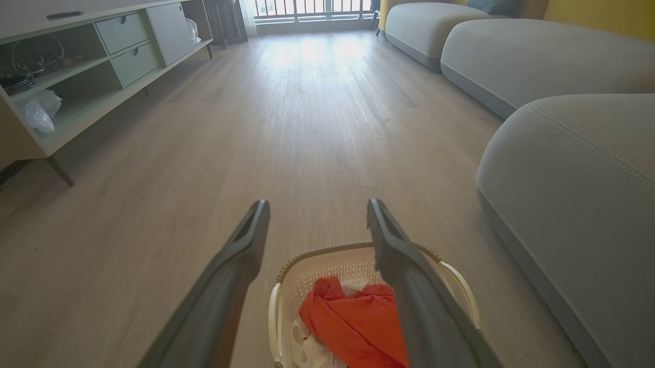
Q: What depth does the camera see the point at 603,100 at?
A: About 454 mm.
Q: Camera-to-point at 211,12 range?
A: About 2414 mm.
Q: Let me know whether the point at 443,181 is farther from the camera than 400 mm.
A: Yes.
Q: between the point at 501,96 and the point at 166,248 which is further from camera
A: The point at 501,96.
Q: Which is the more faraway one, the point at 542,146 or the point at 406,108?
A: The point at 406,108.
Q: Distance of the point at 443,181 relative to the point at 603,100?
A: About 437 mm.
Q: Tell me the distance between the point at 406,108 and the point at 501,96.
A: About 405 mm.
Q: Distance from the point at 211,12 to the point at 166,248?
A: About 2609 mm.
